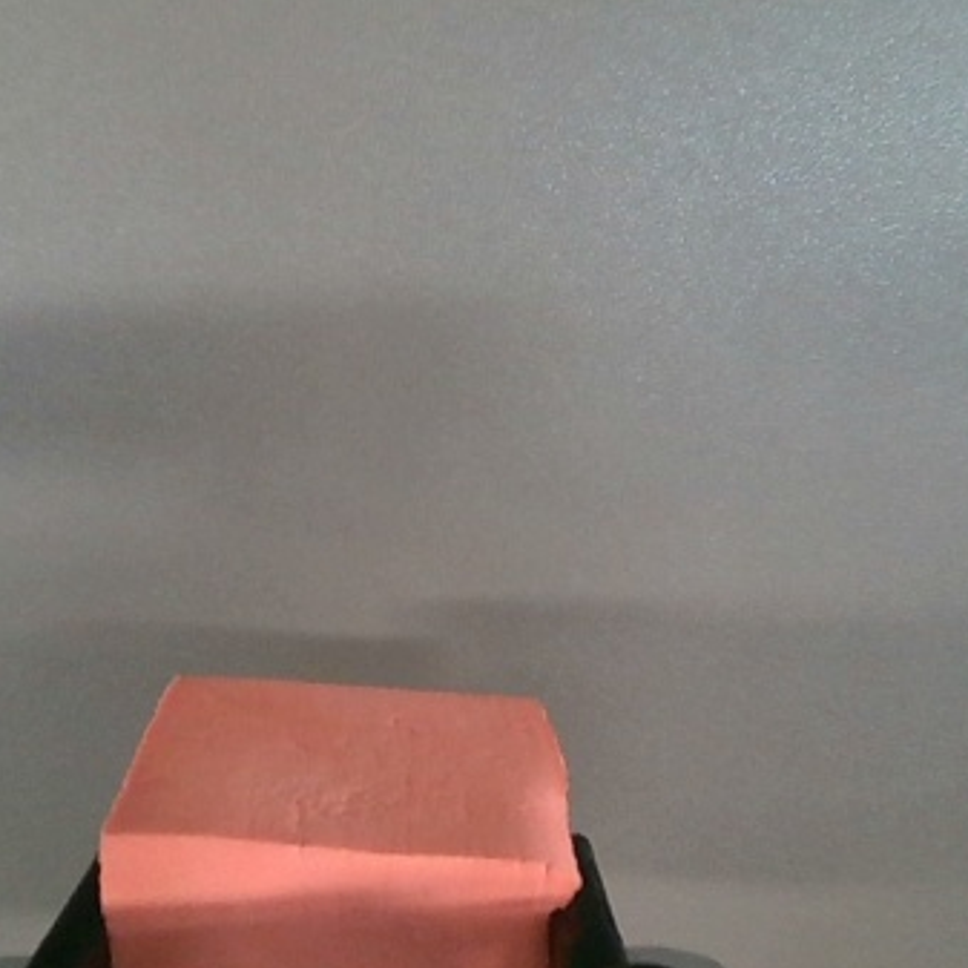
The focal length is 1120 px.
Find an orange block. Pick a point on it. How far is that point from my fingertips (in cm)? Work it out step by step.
Where the fingertips would meet: at (344, 889), depth ≈ 16.4 cm
Orange block: at (337, 860), depth ≈ 12.8 cm
Forward = object depth - fingertip depth = 12.8 - 16.4 = -3.6 cm
Right of the fingertips ≈ 0.2 cm
Down from the fingertips ≈ -1.7 cm
Straight-line distance = √(forward² + right² + down²) = √((-3.6)² + 0.2² + (-1.7)²) = 4.0 cm
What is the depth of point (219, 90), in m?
0.22
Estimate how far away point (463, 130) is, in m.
0.22
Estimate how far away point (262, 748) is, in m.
0.15
